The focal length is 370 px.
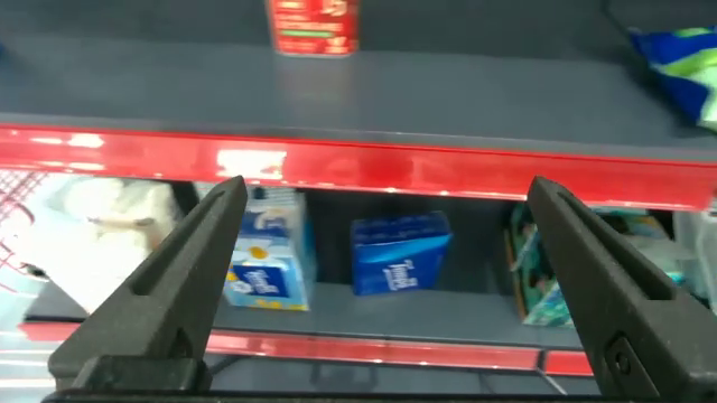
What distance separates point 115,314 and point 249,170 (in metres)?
0.230

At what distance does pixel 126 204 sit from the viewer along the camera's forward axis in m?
0.591

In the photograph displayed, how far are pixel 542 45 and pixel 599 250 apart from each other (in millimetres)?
369

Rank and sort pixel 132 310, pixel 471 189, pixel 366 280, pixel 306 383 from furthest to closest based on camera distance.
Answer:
1. pixel 306 383
2. pixel 366 280
3. pixel 471 189
4. pixel 132 310

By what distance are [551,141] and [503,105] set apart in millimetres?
54

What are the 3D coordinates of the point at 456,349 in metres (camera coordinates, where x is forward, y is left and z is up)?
(0.598, -0.157, -0.238)

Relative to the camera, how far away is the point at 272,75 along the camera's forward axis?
34.7 centimetres

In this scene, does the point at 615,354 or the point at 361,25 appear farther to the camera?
the point at 361,25

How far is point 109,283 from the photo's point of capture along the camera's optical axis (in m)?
0.545

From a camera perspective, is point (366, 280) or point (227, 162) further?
point (366, 280)

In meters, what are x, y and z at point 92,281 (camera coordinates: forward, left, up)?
(0.546, 0.395, -0.117)

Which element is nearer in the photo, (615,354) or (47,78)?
(615,354)

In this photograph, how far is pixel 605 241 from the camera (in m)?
0.098

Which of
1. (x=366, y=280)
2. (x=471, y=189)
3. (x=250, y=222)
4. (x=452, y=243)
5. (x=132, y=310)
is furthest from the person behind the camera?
(x=452, y=243)

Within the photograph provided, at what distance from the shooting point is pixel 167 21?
1.421ft

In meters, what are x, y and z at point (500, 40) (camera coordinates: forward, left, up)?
(0.395, -0.151, 0.173)

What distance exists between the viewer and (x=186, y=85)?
336 mm

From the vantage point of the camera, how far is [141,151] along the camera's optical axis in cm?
29.7

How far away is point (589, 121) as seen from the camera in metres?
0.301

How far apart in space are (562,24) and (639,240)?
0.292 m

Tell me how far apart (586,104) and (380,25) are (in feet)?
0.753

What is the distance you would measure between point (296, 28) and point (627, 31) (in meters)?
0.364

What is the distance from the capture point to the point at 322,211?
762 millimetres
